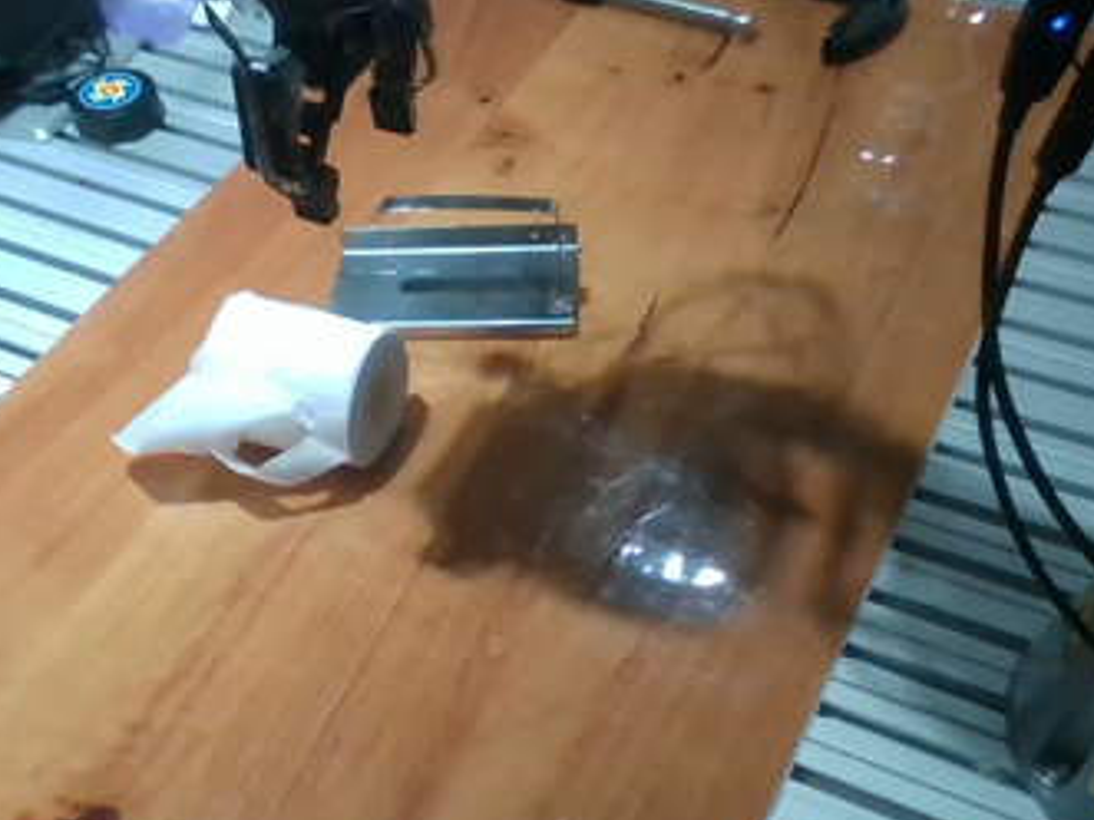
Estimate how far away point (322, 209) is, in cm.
80.2
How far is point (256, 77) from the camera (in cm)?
72.8
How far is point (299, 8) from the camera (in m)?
0.727
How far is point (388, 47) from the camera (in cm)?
79.7
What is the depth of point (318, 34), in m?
0.745
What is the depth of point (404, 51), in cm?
82.3
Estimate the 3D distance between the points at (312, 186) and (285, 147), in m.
0.045
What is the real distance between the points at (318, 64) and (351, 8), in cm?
3.7
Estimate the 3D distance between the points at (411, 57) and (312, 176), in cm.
9.8
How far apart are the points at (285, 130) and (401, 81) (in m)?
0.118
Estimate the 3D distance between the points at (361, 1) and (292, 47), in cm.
4.3
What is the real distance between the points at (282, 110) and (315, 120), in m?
0.034
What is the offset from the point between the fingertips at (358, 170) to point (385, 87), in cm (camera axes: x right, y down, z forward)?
1.4, -4.7, 0.7
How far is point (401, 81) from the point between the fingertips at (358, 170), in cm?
5.4
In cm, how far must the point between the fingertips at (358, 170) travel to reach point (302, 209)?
5.5
